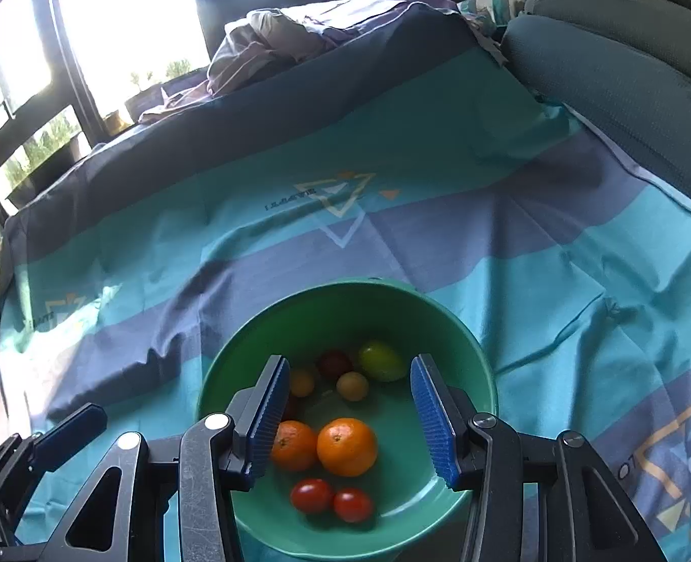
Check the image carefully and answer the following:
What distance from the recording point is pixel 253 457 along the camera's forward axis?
70 millimetres

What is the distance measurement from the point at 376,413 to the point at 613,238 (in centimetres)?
39.4

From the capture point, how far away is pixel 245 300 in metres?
0.367

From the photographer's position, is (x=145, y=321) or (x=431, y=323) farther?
(x=145, y=321)

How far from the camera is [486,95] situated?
440 mm

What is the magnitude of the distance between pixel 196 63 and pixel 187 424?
4.244ft

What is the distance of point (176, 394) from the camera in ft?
0.940

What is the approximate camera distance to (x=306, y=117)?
51.6 centimetres

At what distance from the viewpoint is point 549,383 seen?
23.0 centimetres

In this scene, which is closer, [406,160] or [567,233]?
[567,233]

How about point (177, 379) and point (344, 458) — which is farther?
point (177, 379)

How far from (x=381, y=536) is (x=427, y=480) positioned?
0.057 metres

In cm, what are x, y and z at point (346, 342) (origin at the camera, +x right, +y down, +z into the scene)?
(0.0, 5.5, 27.6)

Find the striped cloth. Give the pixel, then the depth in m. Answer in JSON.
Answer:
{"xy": [530, 248], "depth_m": 0.359}

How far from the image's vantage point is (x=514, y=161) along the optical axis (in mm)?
441

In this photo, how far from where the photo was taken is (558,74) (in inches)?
15.72

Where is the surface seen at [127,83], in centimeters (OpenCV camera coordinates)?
(-90.3, -81.1, 85.6)

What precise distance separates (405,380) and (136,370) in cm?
29.6
